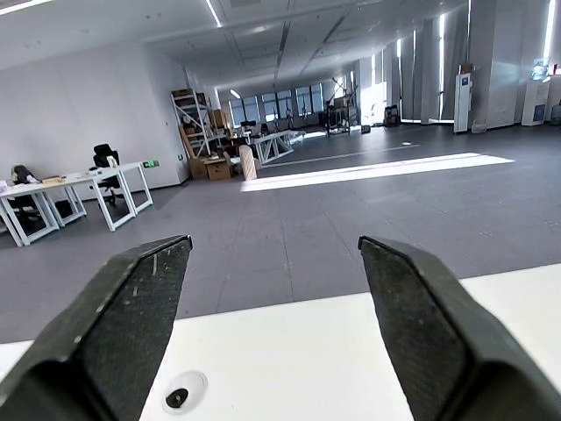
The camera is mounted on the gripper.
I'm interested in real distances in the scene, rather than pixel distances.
The distance of pixel 387,336 from pixel 222,324 is about 39.4 cm.
Between pixel 312,382 and pixel 374,298, the distance is 28.0 cm.
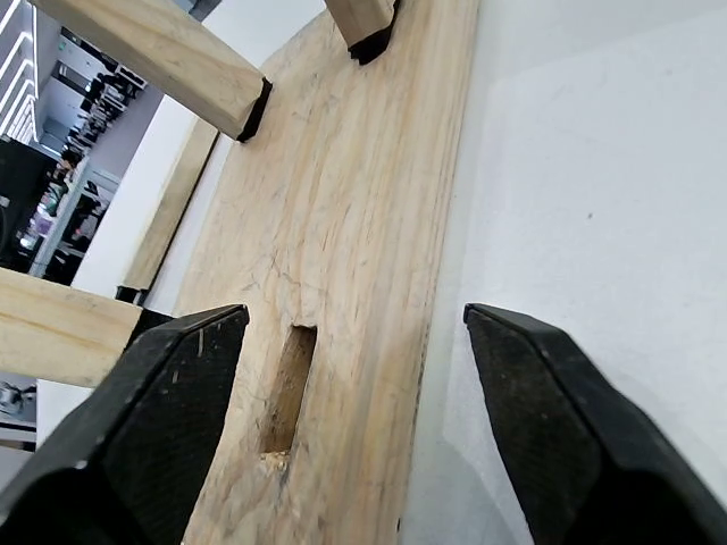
The distance of pixel 677,311 from pixel 417,32 is about 12.7 cm.
Between pixel 587,176 and pixel 702,33, the distance is 4.6 cm.
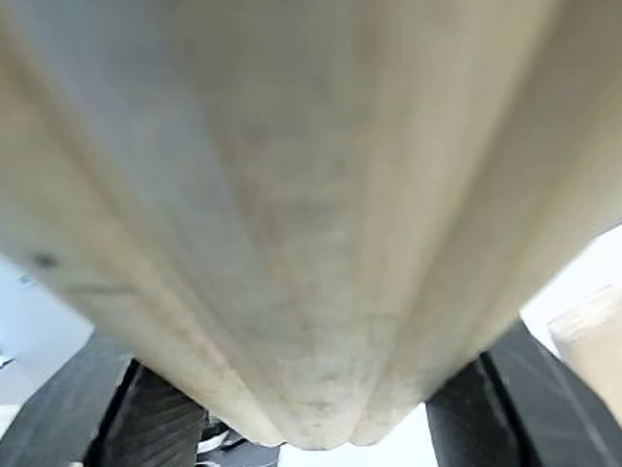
The distance of pixel 327,34 from pixel 473,381 is about 5.1 cm.
Between pixel 143,254 and pixel 153,93, the distance is 2.0 cm.
